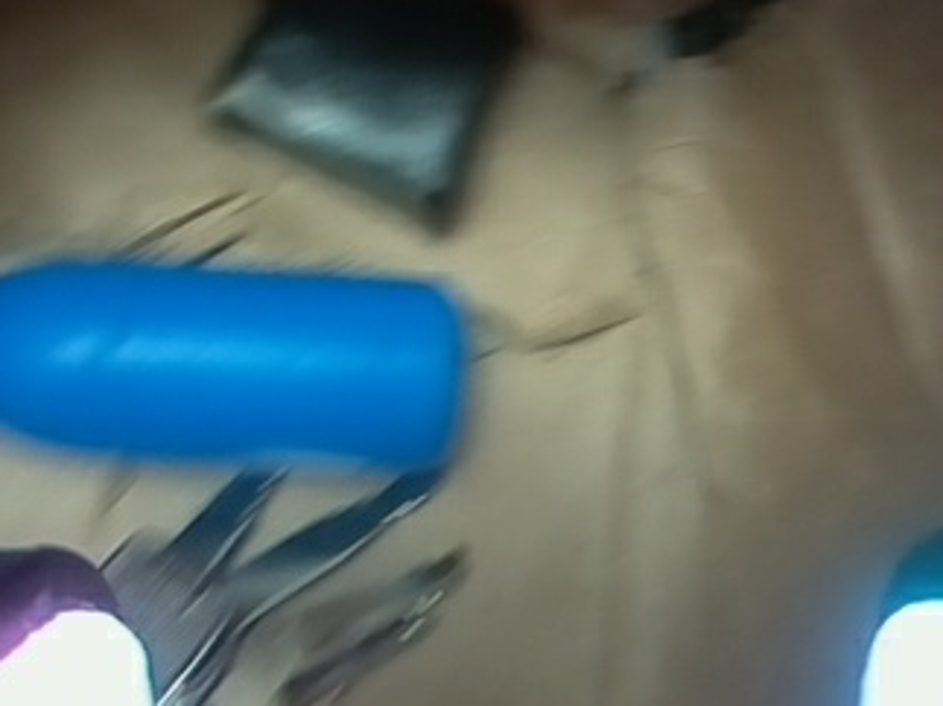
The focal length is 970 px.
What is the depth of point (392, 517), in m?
0.176
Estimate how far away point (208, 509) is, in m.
0.171
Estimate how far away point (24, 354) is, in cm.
14.9
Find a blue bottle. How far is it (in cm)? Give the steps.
Position in the image: (115, 360)
Endpoints: (104, 451), (115, 265)
Span in pixels = sqrt((115 - 104)**2 + (451 - 265)**2) = 186 px
Real span ~ 3.0 cm
Depth = focal length * real span / span in pixels = 970 * 3.0 / 186 = 15.6 cm
